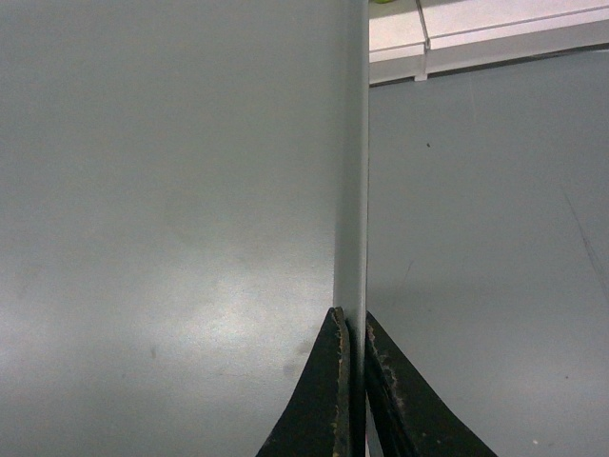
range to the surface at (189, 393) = 11 cm
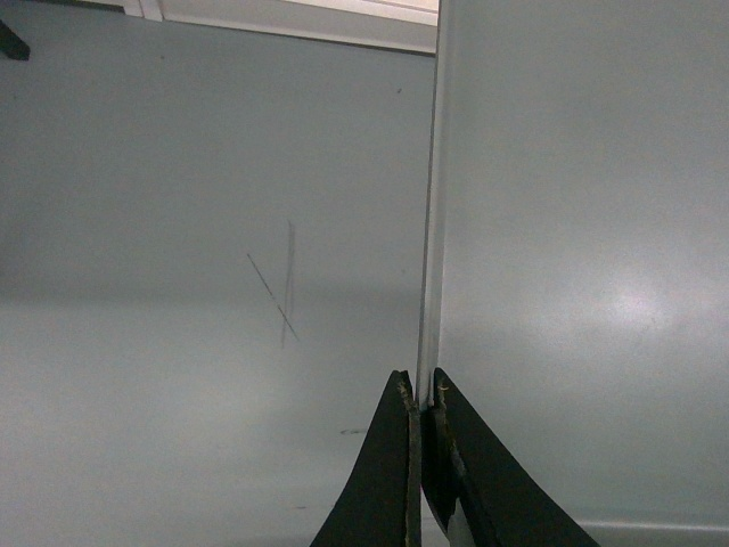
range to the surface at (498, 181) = 12 cm
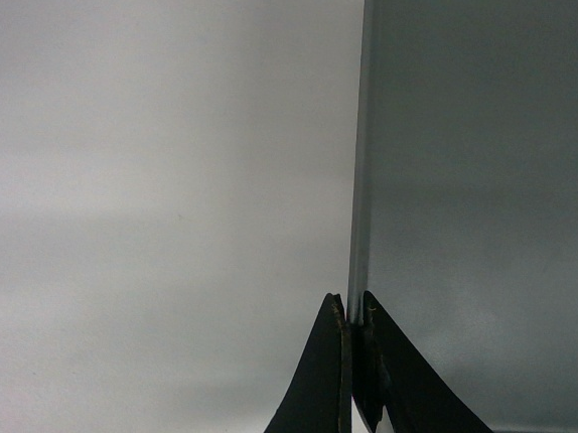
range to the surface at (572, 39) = 12 cm
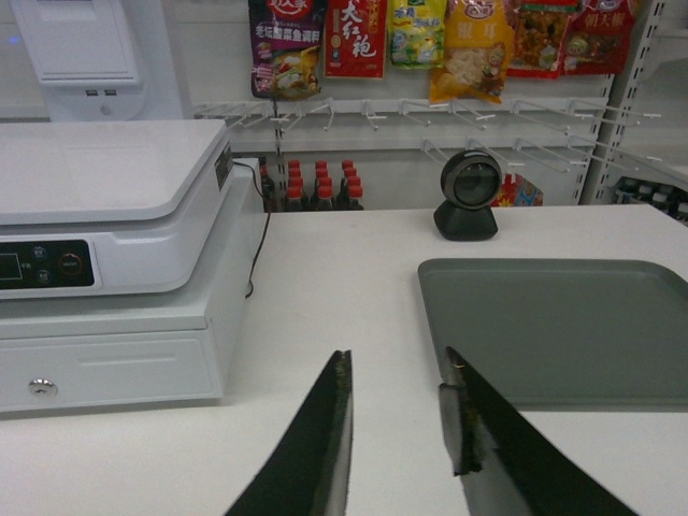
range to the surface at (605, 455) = 36 cm
